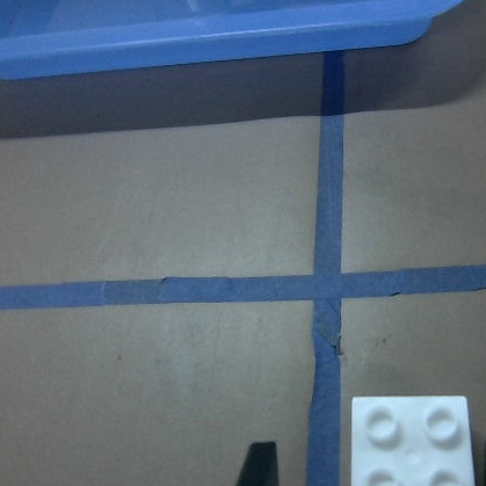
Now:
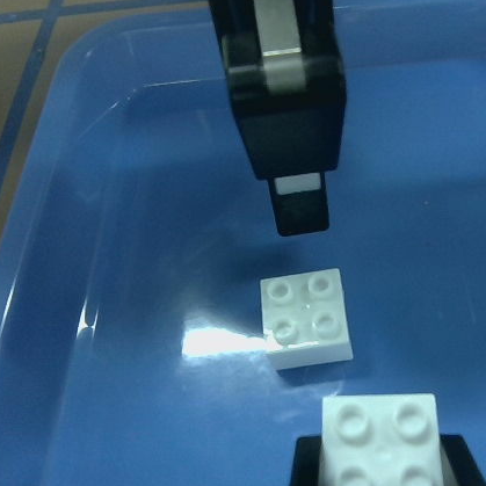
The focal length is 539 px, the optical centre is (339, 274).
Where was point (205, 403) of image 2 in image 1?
out of view
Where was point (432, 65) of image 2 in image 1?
out of view
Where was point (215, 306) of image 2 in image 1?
out of view
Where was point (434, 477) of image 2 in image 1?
moved
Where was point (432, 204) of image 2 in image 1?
out of view
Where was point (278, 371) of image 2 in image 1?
out of view
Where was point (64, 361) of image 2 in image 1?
out of view
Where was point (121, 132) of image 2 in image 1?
out of view
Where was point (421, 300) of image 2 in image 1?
out of view
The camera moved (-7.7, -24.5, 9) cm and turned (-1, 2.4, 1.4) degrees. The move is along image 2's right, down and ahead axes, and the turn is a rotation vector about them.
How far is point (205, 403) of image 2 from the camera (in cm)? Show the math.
In image 1: out of view, so can't triangulate
Estimated depth ~ 21.5 cm
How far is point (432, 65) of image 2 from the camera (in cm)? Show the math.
In image 1: out of view, so can't triangulate
Estimated depth ~ 28.8 cm
